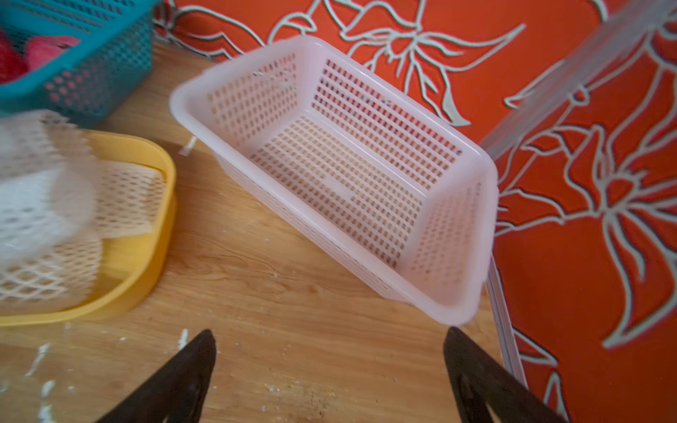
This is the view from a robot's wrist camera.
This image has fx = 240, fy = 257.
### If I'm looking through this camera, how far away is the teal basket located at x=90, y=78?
Maybe 25.7cm.

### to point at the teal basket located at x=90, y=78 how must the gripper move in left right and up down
Just 26.4cm left and 8.9cm up.

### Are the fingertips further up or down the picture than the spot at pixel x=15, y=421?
In the picture, the fingertips appear further up.

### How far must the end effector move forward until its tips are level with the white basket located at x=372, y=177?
Roughly 31.8cm ahead of the tips.

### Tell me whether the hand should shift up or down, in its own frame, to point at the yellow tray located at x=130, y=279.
The gripper should go down.

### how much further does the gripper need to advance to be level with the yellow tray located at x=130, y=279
Something like 7.5cm.

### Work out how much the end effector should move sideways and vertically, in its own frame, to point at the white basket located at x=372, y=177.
It's 6.6cm right and 5.0cm down.

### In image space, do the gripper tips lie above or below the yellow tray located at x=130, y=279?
In the photo, the gripper tips are below the yellow tray located at x=130, y=279.

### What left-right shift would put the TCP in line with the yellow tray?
Looks like 15.5cm left.

